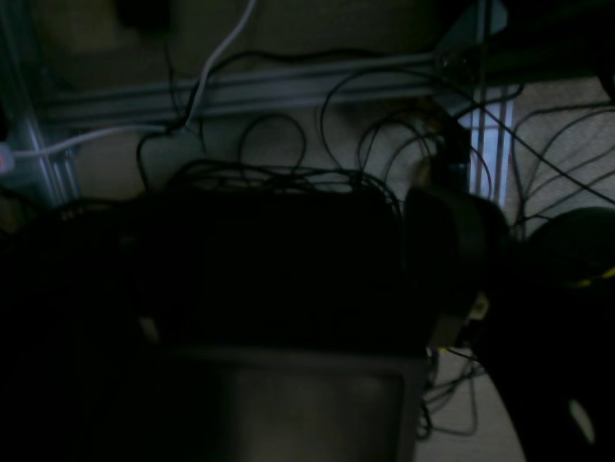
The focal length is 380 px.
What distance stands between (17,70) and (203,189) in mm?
317

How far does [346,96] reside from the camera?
559 millimetres

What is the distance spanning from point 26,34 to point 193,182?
1.067 ft

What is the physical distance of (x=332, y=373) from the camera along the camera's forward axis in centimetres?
25.6

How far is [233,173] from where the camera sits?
25.81 inches

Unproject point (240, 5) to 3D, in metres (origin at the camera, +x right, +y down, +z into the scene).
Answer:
(-0.103, -0.346, 0.575)

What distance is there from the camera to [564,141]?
1.857 feet

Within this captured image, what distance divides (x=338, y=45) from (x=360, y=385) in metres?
0.498

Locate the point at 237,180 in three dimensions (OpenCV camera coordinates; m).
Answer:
(-0.122, -0.089, 0.658)

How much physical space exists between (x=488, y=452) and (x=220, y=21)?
0.906 m

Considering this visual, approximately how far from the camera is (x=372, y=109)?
59.1 centimetres

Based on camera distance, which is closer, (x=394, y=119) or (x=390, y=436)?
(x=390, y=436)

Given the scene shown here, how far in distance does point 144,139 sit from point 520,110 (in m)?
0.618

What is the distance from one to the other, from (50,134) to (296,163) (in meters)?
0.407

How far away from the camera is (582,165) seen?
0.572 metres

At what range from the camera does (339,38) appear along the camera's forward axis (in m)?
0.566

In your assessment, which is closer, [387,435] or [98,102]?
[387,435]

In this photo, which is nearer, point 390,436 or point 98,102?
point 390,436

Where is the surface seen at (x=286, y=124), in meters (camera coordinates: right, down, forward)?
(-0.034, -0.175, 0.619)

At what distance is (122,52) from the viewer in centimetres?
62.1

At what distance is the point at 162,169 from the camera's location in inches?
26.57
